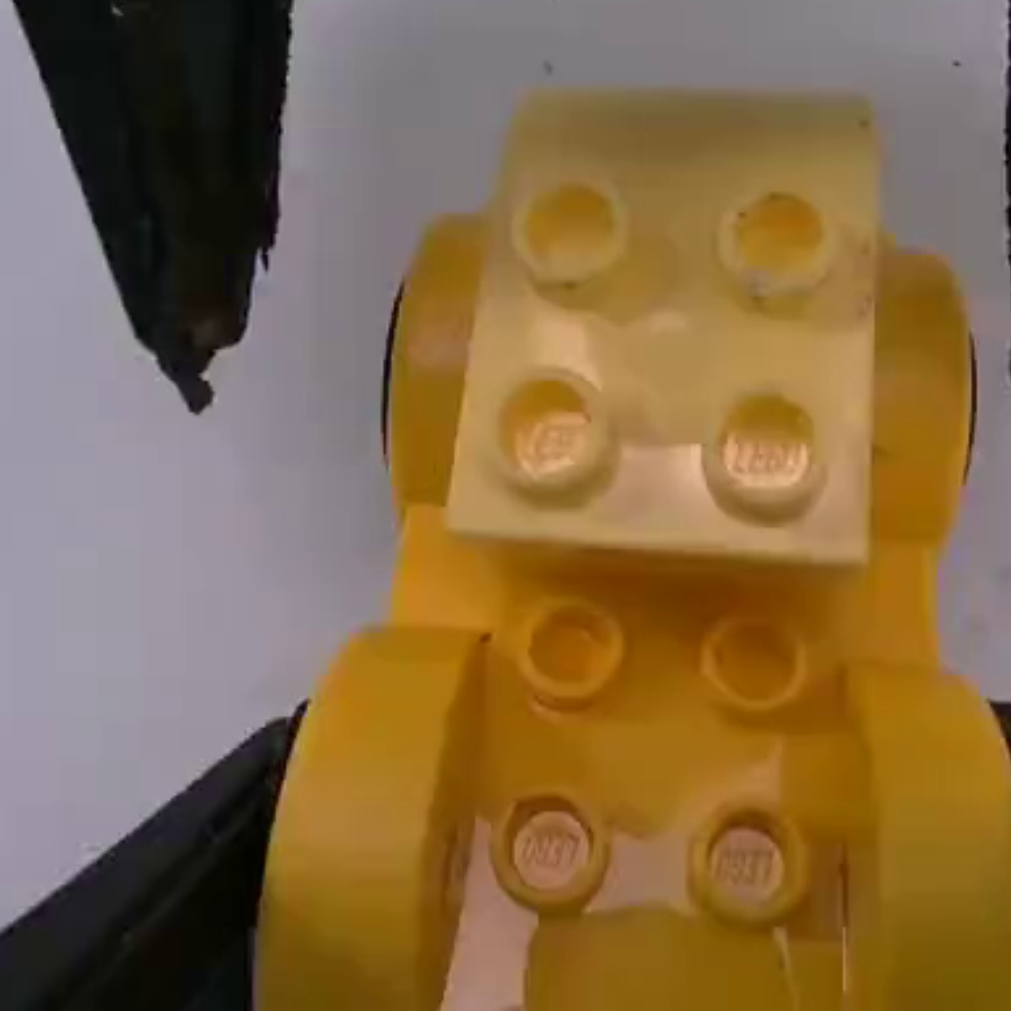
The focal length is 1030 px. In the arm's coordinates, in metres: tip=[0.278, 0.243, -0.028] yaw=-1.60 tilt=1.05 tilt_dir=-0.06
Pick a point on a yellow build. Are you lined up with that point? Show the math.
Yellow build: at (652, 754)
Going straight down, the gripper lands at: (654, 770)
Gap right in the image ≈ -0.001 m
Gap up in the image ≈ -0.002 m
Image right, in the arm's axes = (cos(yaw), sin(yaw)) = (cos(-1.60), sin(-1.60)) = (-0.029, -1.000)
Image up, in the arm's axes = (-sin(yaw), cos(yaw)) = (1.000, -0.029)
Move = gap right · image right + gap up · image up = -0.001 · (-0.029, -1.000) + (-0.002) · (1.000, -0.029) = (-0.002, 0.001) m
Goal = tip + move = (0.278, 0.243) + (-0.002, 0.001) = (0.276, 0.244) m
Length of the move = √((-0.002)² + 0.001²) = 0.002 m
Lined up (within 0.02 m)? 0.002 < 0.02, so yes
